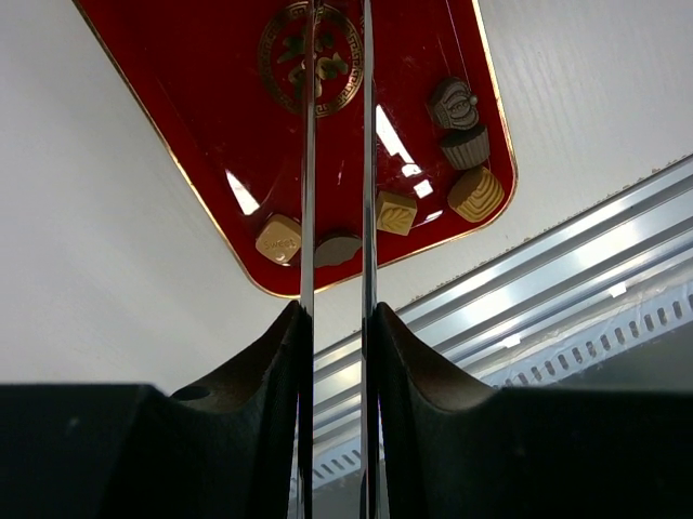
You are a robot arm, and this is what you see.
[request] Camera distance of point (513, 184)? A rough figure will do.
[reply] Looks like 23 cm.
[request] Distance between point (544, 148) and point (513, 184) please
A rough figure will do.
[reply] 4 cm or so.
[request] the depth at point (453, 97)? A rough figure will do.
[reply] It's roughly 21 cm from the lens.
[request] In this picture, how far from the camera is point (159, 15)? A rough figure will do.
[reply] Around 20 cm.
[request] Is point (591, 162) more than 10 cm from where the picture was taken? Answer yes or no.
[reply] Yes
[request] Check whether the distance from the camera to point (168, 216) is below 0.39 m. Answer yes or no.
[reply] Yes
